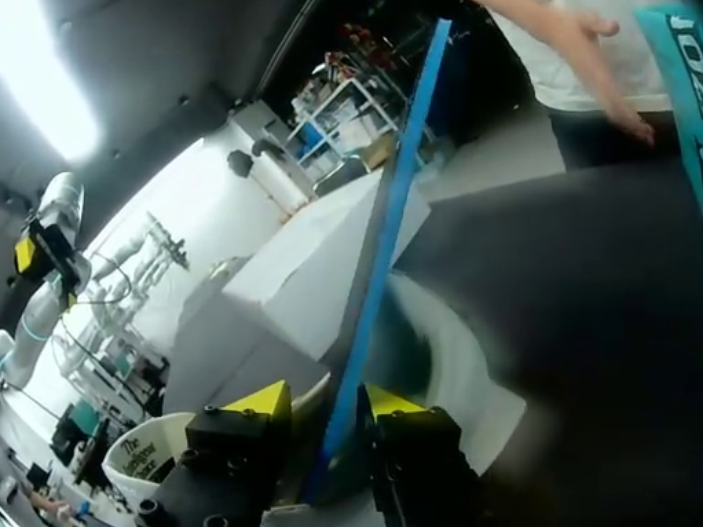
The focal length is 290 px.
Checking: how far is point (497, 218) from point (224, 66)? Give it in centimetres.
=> approx 500.9 centimetres
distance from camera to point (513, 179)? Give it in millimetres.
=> It's 1875 millimetres away.
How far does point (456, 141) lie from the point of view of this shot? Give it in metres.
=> Maybe 3.266 metres.
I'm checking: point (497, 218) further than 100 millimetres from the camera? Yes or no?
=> Yes.
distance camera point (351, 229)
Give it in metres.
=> Point (351, 229) sits about 0.370 metres away.
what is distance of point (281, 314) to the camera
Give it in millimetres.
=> Roughly 318 millimetres.
